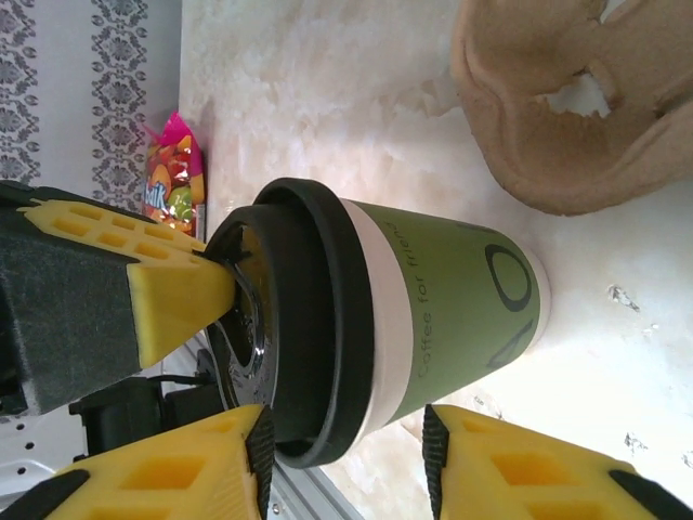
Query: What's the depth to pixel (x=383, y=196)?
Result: 26.4 cm
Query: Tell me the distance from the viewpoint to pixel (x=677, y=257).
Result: 14.4 cm
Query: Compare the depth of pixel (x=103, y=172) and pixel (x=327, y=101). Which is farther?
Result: pixel (x=103, y=172)
